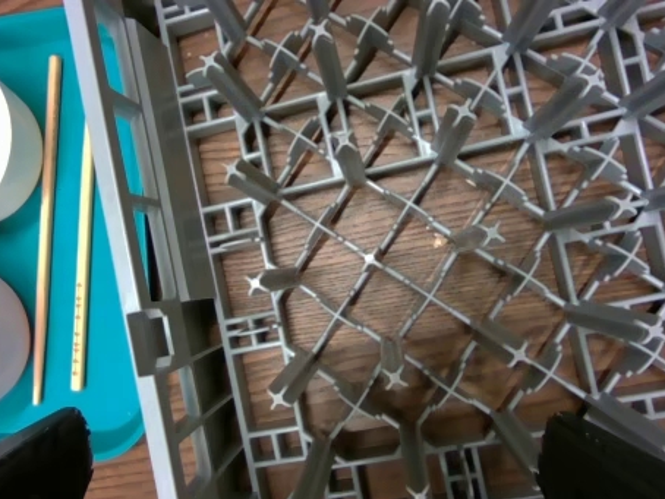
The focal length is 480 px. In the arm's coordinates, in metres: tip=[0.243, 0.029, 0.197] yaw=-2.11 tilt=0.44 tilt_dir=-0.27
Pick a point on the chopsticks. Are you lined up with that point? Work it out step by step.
Chopsticks: at (46, 220)
Going straight down, the gripper lands at: (355, 317)
Offset right in the image ≈ -0.211 m
Offset up in the image ≈ 0.062 m
Image right, in the arm's axes = (cos(yaw), sin(yaw)) = (cos(-2.11), sin(-2.11)) = (-0.513, -0.858)
Image up, in the arm's axes = (-sin(yaw), cos(yaw)) = (0.858, -0.513)
Move = offset right × image right + offset up × image up = -0.211 × (-0.513, -0.858) + 0.062 × (0.858, -0.513) = (0.161, 0.149) m
Target = tip + move = (0.243, 0.029) + (0.161, 0.149) = (0.404, 0.178) m
Length of the move = √(0.161² + 0.149²) = 0.219 m
Lined up (within 0.02 m)? 0.219 ≥ 0.02, so no
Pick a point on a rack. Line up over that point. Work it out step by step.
Rack: at (166, 220)
Going straight down, the gripper lands at: (355, 317)
Offset right in the image ≈ -0.099 m
Offset up in the image ≈ 0.056 m
Image right, in the arm's axes = (cos(yaw), sin(yaw)) = (cos(-2.11), sin(-2.11)) = (-0.513, -0.858)
Image up, in the arm's axes = (-sin(yaw), cos(yaw)) = (0.858, -0.513)
Move = offset right × image right + offset up × image up = -0.099 × (-0.513, -0.858) + 0.056 × (0.858, -0.513) = (0.099, 0.056) m
Target = tip + move = (0.243, 0.029) + (0.099, 0.056) = (0.342, 0.085) m
Length of the move = √(0.099² + 0.056²) = 0.114 m
Lined up to begin with (within 0.02 m)? 0.114 ≥ 0.02, so no
